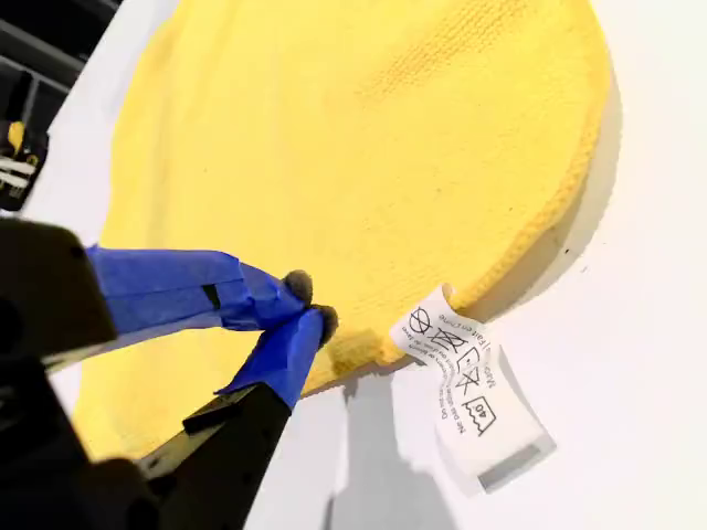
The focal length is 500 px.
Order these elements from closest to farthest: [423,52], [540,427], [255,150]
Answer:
[540,427]
[423,52]
[255,150]

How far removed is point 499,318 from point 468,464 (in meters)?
0.039

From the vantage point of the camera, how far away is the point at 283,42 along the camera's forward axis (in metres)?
0.238

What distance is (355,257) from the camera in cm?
17.3

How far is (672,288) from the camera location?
0.111 meters

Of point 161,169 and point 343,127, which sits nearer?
point 343,127

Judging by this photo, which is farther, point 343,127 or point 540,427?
point 343,127

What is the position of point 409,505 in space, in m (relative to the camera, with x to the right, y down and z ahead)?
(0.015, 0.067, 0.140)

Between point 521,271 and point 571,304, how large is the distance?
0.016 metres

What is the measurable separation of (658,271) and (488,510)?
0.070 metres

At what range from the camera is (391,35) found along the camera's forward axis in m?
0.183

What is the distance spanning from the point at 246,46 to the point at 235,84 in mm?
20

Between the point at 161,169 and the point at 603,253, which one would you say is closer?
the point at 603,253

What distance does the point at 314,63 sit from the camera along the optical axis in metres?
0.216

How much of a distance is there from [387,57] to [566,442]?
0.458 feet

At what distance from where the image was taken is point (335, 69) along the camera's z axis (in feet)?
0.668

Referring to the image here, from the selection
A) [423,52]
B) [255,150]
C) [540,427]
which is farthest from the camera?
[255,150]

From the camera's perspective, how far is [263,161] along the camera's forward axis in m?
0.231

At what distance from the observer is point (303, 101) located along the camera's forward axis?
216mm

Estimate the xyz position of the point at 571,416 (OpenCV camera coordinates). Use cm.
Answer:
(5.0, 3.6, 11.8)

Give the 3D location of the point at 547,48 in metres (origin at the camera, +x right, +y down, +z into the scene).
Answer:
(0.054, -0.061, 0.141)

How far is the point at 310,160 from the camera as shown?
20.4 cm

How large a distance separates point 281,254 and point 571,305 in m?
0.115
